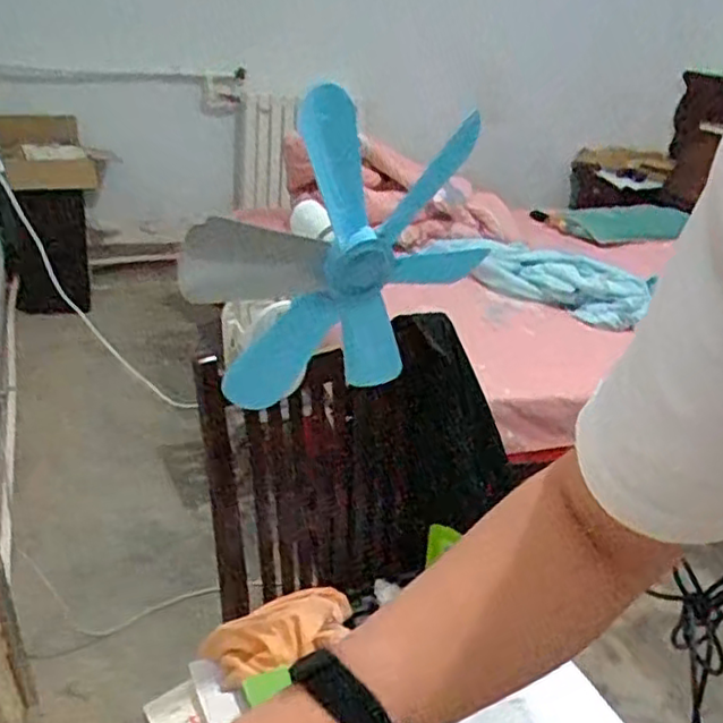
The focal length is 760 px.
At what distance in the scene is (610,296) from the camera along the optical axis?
229.9 cm

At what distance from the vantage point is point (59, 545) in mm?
1901

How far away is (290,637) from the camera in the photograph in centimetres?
110.3

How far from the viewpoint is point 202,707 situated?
106.6cm

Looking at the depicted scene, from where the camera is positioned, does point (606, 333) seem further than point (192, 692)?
Yes

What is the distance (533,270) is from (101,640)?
1.715m

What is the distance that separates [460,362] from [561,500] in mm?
802

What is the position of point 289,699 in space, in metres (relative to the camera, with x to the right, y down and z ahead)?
(-0.034, 0.159, 0.358)

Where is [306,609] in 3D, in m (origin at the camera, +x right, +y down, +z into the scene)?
(-0.082, 0.371, 1.139)

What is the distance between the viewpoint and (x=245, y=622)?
1101mm

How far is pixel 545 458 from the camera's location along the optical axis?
1.907 m

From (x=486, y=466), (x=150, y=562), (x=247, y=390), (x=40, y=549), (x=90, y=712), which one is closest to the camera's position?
(x=247, y=390)

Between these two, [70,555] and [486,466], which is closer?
[486,466]

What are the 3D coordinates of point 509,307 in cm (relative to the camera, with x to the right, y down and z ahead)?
(46.8, -17.0, 240.4)

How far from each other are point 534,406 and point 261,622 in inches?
36.99

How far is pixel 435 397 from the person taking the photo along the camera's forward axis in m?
1.218

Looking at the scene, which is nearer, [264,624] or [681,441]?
[681,441]

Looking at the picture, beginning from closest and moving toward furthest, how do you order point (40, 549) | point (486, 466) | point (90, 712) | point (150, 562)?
point (486, 466) < point (90, 712) < point (40, 549) < point (150, 562)

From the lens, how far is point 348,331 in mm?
899

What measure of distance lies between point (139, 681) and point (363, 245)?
3.829 ft

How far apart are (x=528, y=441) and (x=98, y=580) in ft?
3.743

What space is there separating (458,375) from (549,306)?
4.160 feet

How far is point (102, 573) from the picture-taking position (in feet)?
6.442
